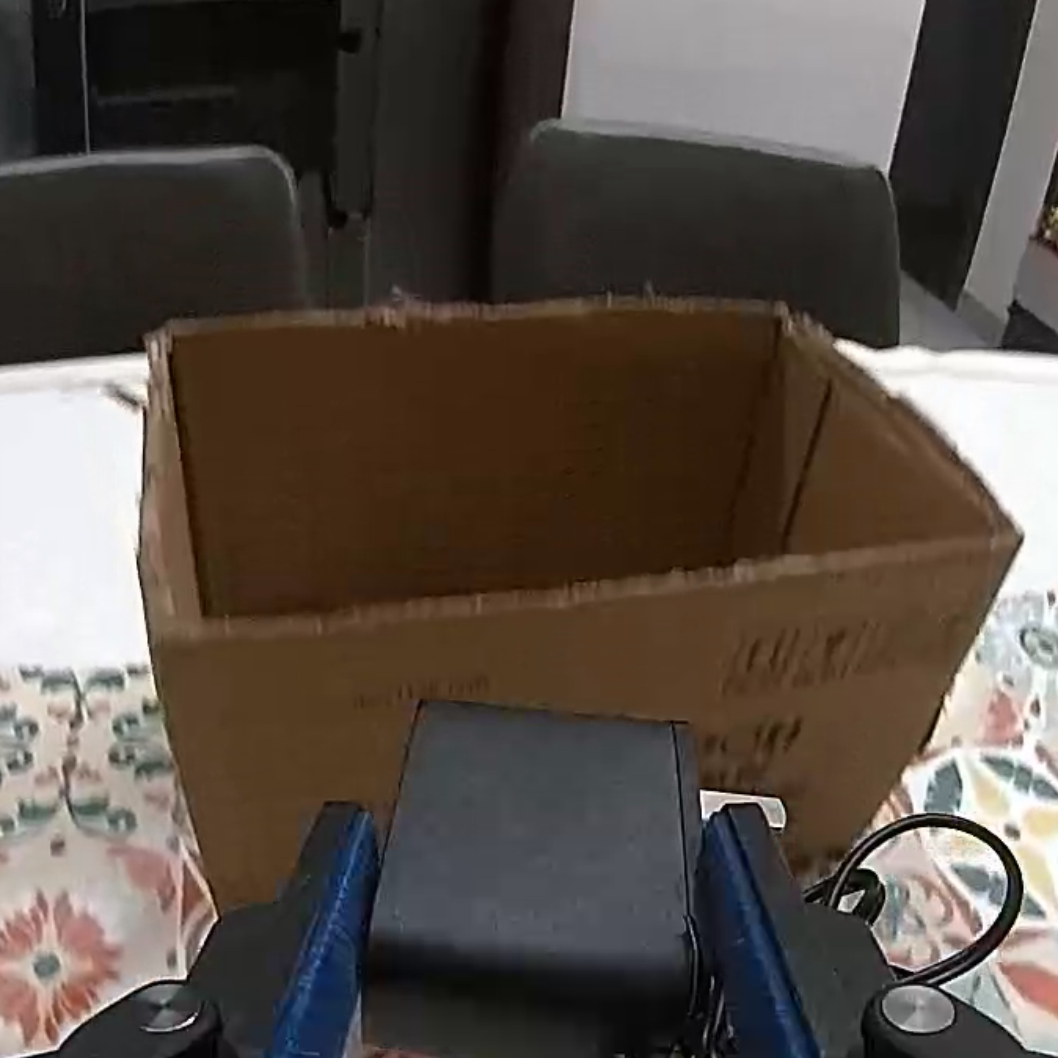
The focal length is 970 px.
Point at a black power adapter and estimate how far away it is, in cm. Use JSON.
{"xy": [528, 939], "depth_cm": 10.5}
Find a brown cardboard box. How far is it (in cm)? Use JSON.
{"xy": [675, 514], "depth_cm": 39.6}
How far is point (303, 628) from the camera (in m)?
0.194
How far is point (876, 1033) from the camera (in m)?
0.073
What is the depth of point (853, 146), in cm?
143.5
